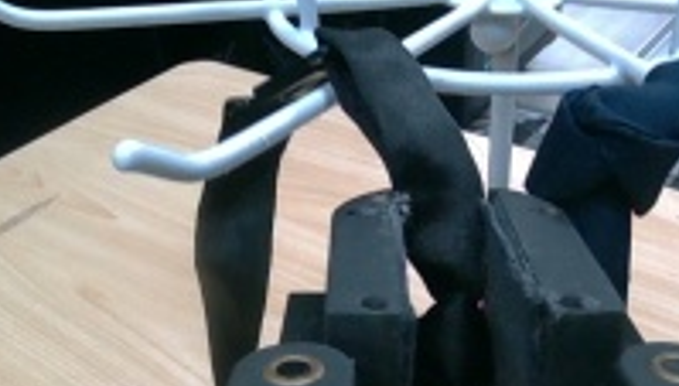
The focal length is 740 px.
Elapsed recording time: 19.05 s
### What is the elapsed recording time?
The elapsed recording time is 19.05 s.

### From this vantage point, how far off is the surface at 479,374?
3.6in

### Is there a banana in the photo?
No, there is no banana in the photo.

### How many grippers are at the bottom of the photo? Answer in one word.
One

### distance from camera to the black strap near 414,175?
4.1in

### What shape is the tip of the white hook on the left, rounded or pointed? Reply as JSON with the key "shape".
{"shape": "rounded"}

